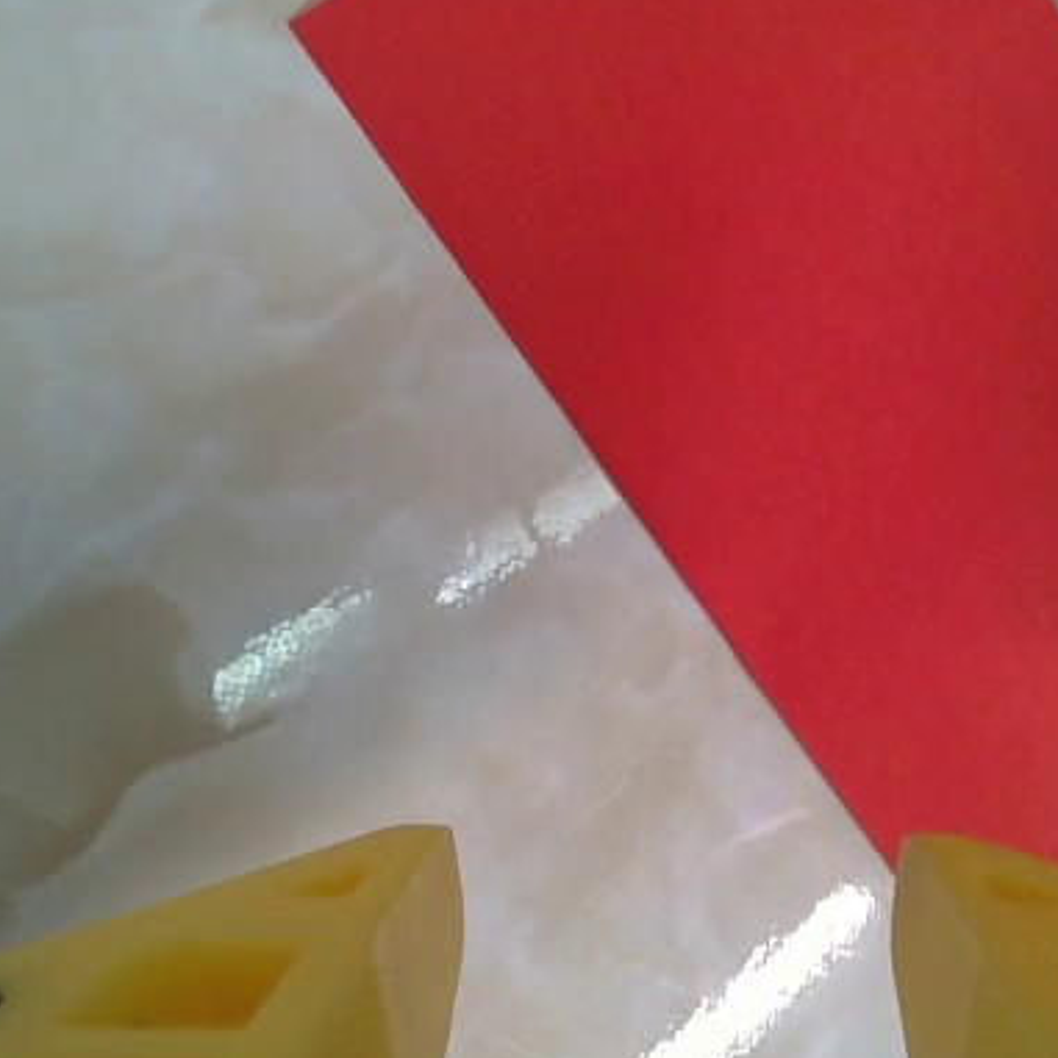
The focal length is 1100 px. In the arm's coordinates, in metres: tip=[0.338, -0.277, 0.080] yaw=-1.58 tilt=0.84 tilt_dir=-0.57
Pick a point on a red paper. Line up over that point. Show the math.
Red paper: pixel (734, 98)
Spot straight below the gripper: (437, 828)
Offset right in the image: about 0.036 m
Offset up in the image: about 0.111 m
Image right, in the arm's axes = (cos(yaw), sin(yaw)) = (cos(-1.58), sin(-1.58)) = (-0.009, -1.000)
Image up, in the arm's axes = (-sin(yaw), cos(yaw)) = (1.000, -0.009)
Move = offset right * image right + offset up * image up = 0.036 * (-0.009, -1.000) + 0.111 * (1.000, -0.009) = (0.111, -0.037) m
New position = tip + move = (0.338, -0.277) + (0.111, -0.037) = (0.449, -0.314) m
Distance to move = sqrt(0.111^2 + (-0.037)^2) = 0.117 m
Lined up already (within 0.02 m)? 0.117 >= 0.02, so no
